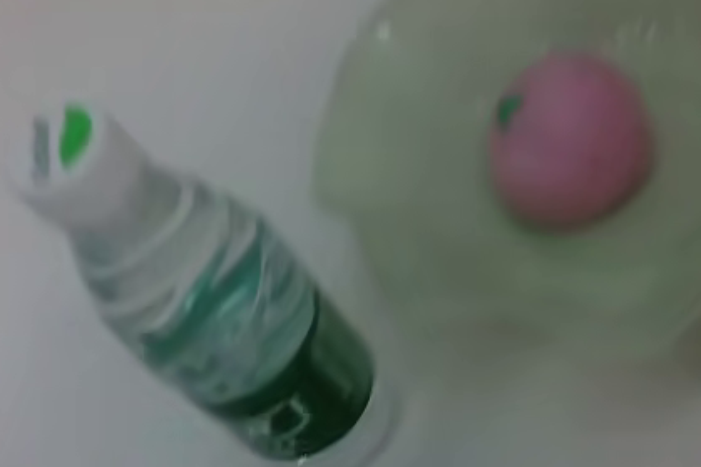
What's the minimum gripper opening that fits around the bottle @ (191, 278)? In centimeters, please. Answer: About 5.6 centimeters
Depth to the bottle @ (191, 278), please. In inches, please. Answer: About 11.3 inches
